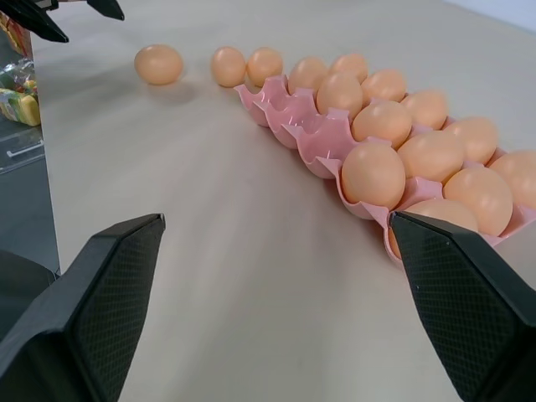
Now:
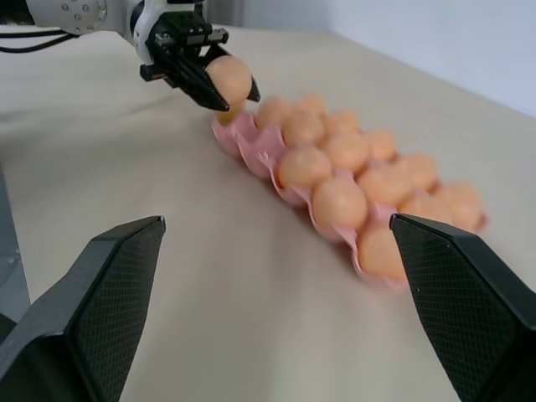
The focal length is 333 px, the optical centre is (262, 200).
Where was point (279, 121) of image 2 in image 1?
[312, 85]
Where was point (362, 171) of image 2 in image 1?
[403, 141]
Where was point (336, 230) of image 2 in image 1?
[366, 209]
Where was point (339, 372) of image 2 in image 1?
[358, 367]
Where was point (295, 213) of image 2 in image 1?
[325, 186]
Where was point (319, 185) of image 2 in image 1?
[350, 159]
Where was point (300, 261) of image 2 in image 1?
[325, 242]
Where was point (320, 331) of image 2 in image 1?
[341, 320]
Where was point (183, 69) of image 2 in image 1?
moved
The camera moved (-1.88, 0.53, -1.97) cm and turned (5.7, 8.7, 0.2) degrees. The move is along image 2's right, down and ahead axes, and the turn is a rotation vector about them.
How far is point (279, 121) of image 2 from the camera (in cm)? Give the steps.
Match in image 1: (312, 85)
Lens distortion: small
Corrected for the turn = (312, 85) rotated by (-5.7, -8.7, -0.2) degrees = (260, 122)
Disparity in x = 260 - 279 = -19 px
Pixels from centre = 260 - 262 = -2 px
Depth = (focal length * move right - pixels from centre * move ahead) / disparity = (333 * (-1.88) - (-2) * (-1.97)) / (-19) = (-626.04 - 3.94) / (-19) = -629.98 / (-19) = 33.2 cm
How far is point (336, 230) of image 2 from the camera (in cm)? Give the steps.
Match in image 1: (366, 209)
Lens distortion: small
Corrected for the turn = (366, 209) rotated by (-5.7, -8.7, -0.2) degrees = (313, 241)
Disparity in x = 313 - 336 = -23 px
Pixels from centre = 313 - 262 = 51 px
Depth = (focal length * move right - pixels from centre * move ahead) / disparity = (333 * (-1.88) - 51 * (-1.97)) / (-23) = (-626.04 - (-100.47)) / (-23) = -525.57 / (-23) = 22.9 cm
